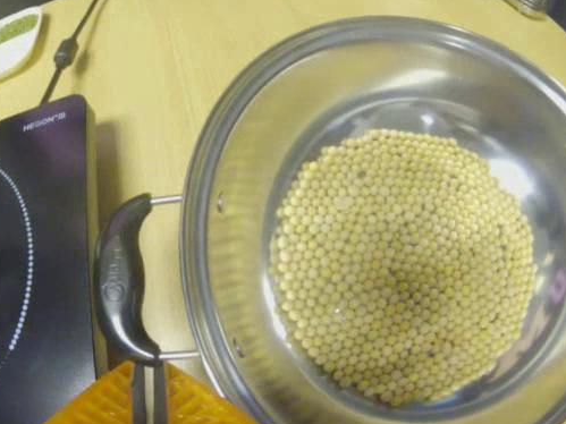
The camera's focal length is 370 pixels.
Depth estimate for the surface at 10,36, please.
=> ~11.7 in.
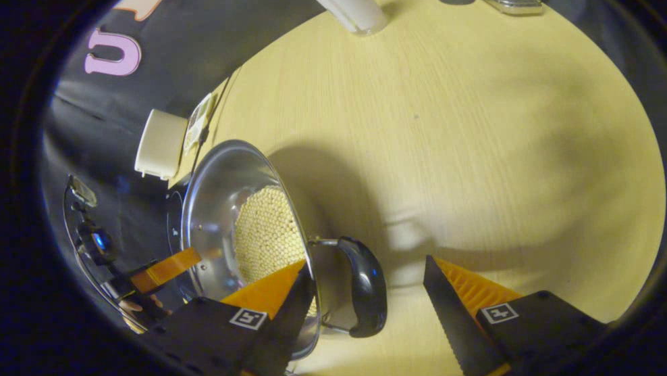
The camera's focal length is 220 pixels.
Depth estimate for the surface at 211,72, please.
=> ~17.3 in.
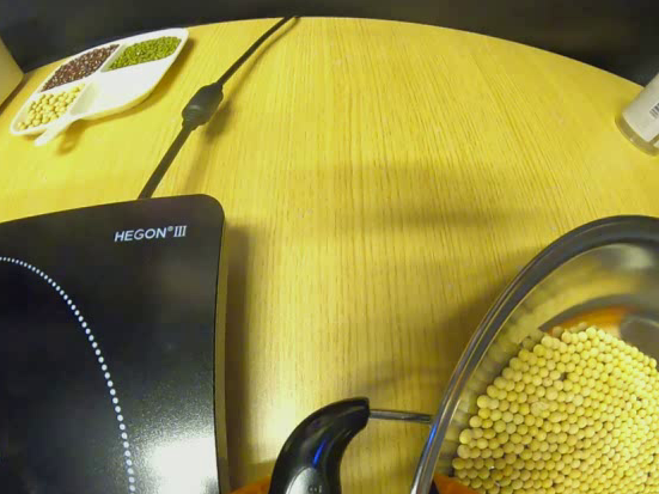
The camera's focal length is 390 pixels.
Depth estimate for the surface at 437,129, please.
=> ~9.3 in.
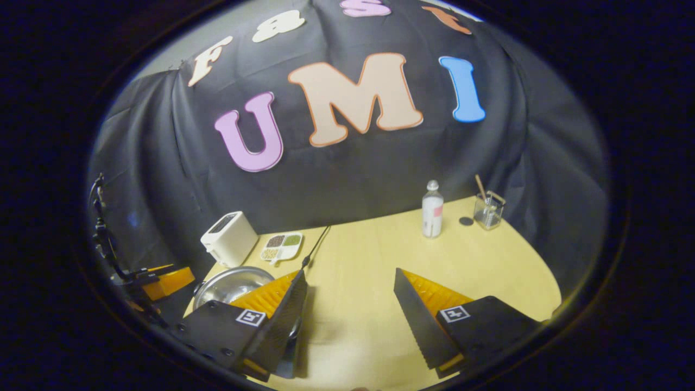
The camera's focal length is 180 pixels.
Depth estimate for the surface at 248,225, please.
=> ~25.4 in.
